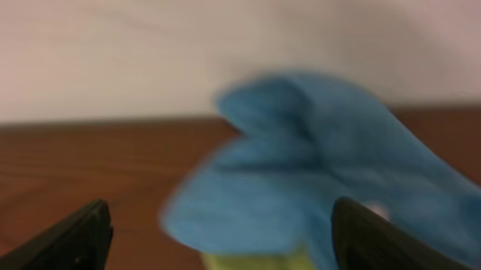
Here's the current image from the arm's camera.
Q: Is the cloth at column 324, row 148 positioned to the left or right of the gripper in this frame?
A: right
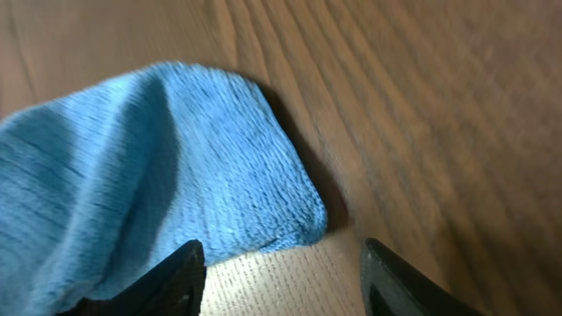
Q: Is the cloth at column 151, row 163 positioned to the left or right of the gripper in this frame?
A: left
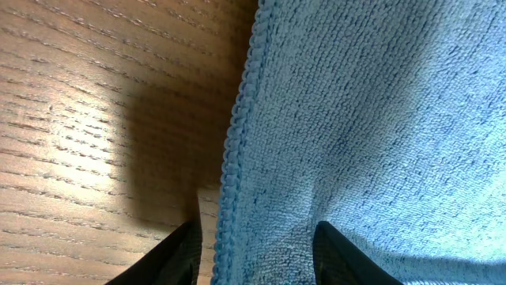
Q: Is the cloth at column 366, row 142 positioned to the left or right of the gripper in this frame?
A: right
